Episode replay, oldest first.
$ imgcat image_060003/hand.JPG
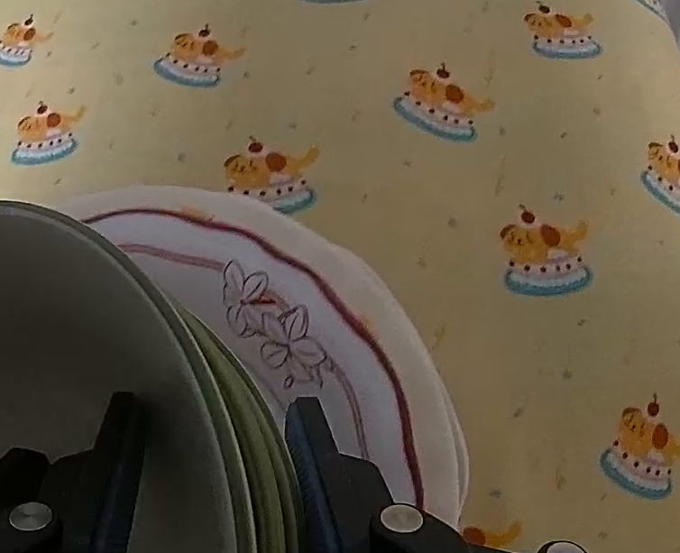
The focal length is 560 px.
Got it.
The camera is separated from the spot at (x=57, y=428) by 12 cm.
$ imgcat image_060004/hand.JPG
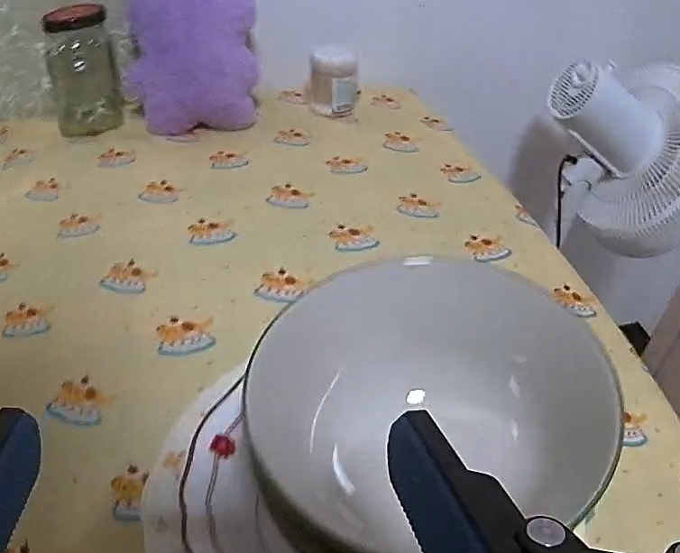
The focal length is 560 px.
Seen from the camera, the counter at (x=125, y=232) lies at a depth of 43 cm.
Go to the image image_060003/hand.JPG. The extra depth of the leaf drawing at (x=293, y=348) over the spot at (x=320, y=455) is 6 cm.
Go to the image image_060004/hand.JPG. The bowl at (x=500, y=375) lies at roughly 21 cm from the camera.
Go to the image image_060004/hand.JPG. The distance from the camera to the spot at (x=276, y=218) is 46 cm.
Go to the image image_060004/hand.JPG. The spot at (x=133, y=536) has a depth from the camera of 24 cm.
